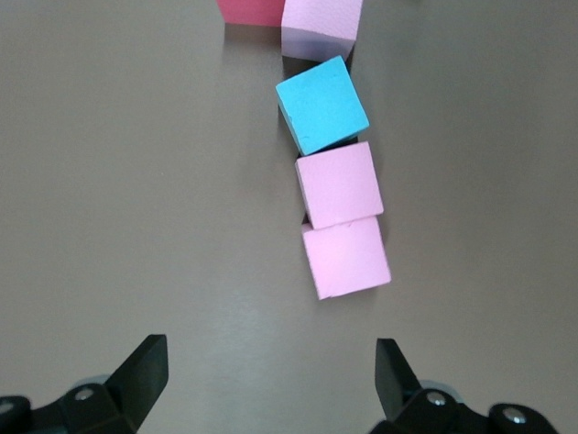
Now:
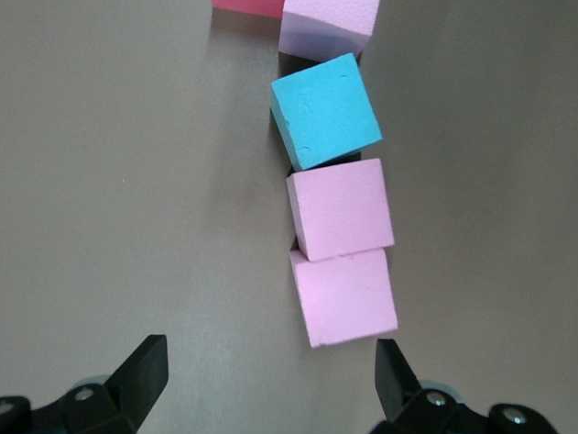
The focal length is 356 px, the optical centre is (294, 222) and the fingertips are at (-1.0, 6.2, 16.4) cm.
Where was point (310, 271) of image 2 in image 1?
[315, 237]
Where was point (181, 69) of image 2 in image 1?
[202, 77]
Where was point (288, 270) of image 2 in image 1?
[299, 238]
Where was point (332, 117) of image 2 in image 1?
[326, 111]
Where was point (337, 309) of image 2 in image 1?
[339, 267]
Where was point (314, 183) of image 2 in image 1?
[315, 165]
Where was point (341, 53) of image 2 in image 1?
[333, 55]
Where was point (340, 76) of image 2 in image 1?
[332, 76]
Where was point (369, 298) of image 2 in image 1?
[365, 258]
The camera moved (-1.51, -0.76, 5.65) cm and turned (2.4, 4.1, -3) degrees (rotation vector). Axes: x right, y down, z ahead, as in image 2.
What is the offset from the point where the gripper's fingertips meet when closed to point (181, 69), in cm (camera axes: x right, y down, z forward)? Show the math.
Match in image 1: (202, 77)
Lens distortion: small
Corrected for the turn = (202, 77) rotated by (-2.4, -4.1, 3) degrees = (183, 86)
Disparity in y = 86 - 69 = 17 px
Pixels from centre = 86 - 222 = -136 px
Depth = (focal length * move down - pixels from centre * move ahead) / disparity = (356 * (-0.76) - (-136) * 5.65) / 17 = (-270.56 - (-768.4)) / 17 = 497.84 / 17 = 29.3 cm
Right of the camera = (x - centre x) * depth / focal length = (181 - 294) * 29.3 / 356 = -9.3 cm
Down from the camera = (y - centre y) * depth / focal length = (69 - 222) * 29.3 / 356 = -12.6 cm
Offset = (right, down, depth) - fingertips = (-9.3, -12.6, 29.3) - (-1.0, 6.2, 16.4) = (-8.3, -18.8, 12.9) cm
Between the fingers? no
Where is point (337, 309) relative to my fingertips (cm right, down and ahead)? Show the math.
Match in image 1: (339, 267)
Lens distortion: small
Corrected for the turn = (339, 267) rotated by (-2.4, -4.1, 3) degrees = (311, 284)
Disparity in x = 311 - 337 = -26 px
Pixels from centre = 311 - 294 = 17 px
Depth = (focal length * move right - pixels from centre * move ahead) / disparity = (356 * (-1.51) - 17 * 5.65) / (-26) = (-537.56 - 96.05) / (-26) = -633.61 / (-26) = 24.4 cm
Right of the camera = (x - centre x) * depth / focal length = (337 - 294) * 24.4 / 356 = 2.9 cm
Down from the camera = (y - centre y) * depth / focal length = (309 - 222) * 24.4 / 356 = 6.0 cm
Offset = (right, down, depth) - fingertips = (2.9, 6.0, 24.4) - (-1.0, 6.2, 16.4) = (3.9, -0.2, 8.0) cm
Between the fingers? no
